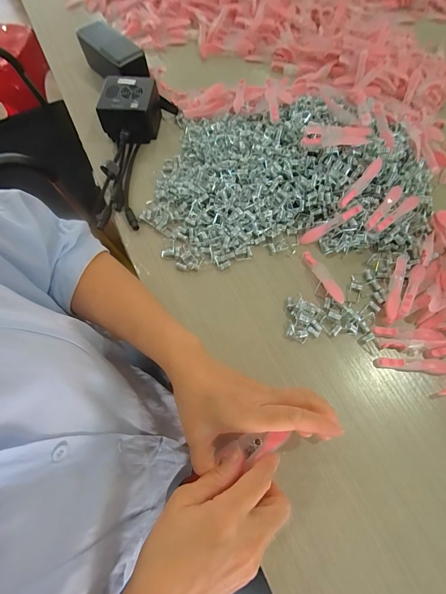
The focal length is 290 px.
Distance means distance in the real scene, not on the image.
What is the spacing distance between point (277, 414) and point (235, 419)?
3.4 cm

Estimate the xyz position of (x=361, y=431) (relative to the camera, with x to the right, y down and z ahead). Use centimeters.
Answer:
(13.7, 13.4, 28.0)

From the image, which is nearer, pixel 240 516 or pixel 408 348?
pixel 240 516

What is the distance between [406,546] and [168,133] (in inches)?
22.95

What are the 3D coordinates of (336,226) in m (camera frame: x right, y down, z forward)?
(0.140, -0.086, 0.362)

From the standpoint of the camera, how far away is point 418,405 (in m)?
0.288

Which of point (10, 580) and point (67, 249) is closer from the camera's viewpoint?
point (10, 580)

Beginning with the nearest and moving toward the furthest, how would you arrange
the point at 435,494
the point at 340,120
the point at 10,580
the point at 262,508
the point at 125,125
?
the point at 10,580 < the point at 262,508 < the point at 435,494 < the point at 340,120 < the point at 125,125

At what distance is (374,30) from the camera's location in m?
0.499

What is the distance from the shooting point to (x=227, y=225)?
0.372 metres

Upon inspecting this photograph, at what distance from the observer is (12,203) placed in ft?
0.898

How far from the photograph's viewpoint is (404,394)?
29.3cm

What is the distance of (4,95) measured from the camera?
110.1 cm

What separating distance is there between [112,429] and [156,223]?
24.6 centimetres

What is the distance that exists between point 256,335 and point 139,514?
21.4 centimetres

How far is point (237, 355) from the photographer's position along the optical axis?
315 mm

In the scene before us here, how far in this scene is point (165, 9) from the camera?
0.607 meters

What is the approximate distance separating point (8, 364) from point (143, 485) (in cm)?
19.2

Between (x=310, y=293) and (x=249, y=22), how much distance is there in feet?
1.826

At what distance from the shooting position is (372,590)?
22.7 centimetres

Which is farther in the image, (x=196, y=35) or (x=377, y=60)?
(x=196, y=35)

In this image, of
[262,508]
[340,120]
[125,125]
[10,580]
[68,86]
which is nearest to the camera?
[10,580]

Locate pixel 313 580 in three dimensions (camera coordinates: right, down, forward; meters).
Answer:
(0.075, 0.235, 0.231)
